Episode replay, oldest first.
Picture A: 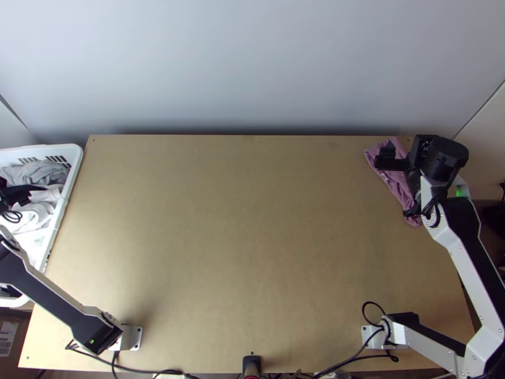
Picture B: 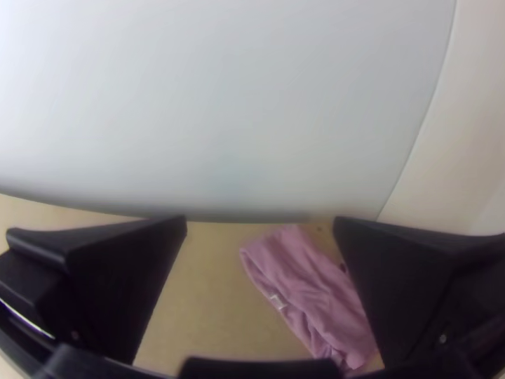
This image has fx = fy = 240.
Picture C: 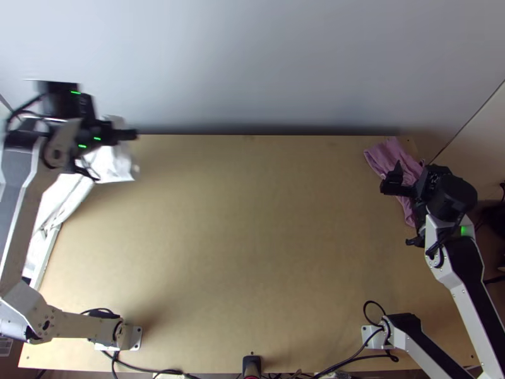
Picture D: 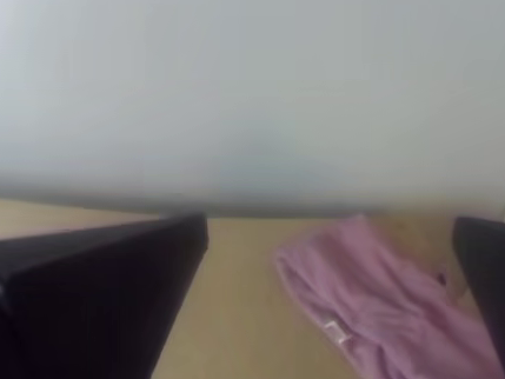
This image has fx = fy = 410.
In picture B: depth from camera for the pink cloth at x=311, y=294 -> It's roughly 0.355 m from the lens.
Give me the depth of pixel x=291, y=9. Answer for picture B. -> Maybe 0.346 m.
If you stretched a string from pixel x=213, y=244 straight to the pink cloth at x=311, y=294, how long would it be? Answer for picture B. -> 0.205 m or so.
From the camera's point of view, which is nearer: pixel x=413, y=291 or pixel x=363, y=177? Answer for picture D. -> Pixel x=413, y=291 is nearer the lens.
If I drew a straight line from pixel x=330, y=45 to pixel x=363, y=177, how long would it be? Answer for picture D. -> I get 0.239 m.
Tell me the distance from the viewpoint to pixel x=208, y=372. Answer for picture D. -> 0.361 m from the camera.
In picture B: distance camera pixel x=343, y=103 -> Looks like 0.482 m.
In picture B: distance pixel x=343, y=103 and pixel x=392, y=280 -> Around 0.497 m, point to point.
